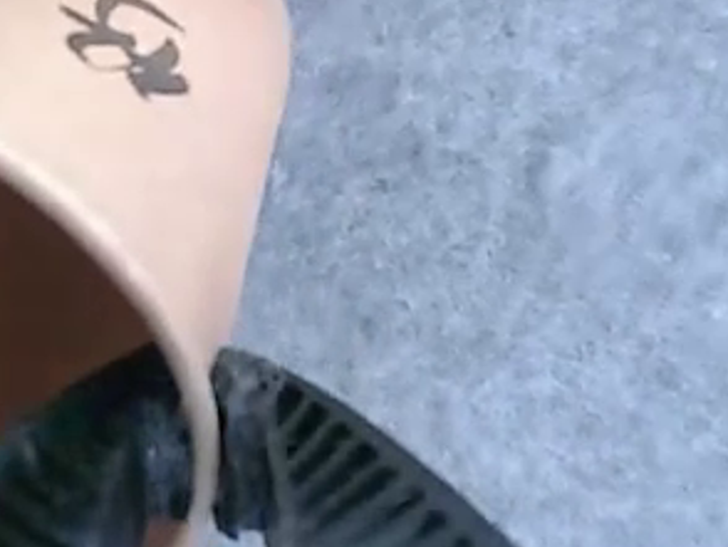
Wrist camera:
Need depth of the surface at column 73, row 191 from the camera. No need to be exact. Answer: about 104 mm
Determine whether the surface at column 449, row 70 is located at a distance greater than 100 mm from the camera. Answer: yep
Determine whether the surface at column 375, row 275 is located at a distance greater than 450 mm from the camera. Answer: nope
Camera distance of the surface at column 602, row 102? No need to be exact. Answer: about 300 mm
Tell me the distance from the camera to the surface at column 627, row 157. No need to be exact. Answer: about 301 mm
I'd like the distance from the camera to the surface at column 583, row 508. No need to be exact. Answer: about 296 mm
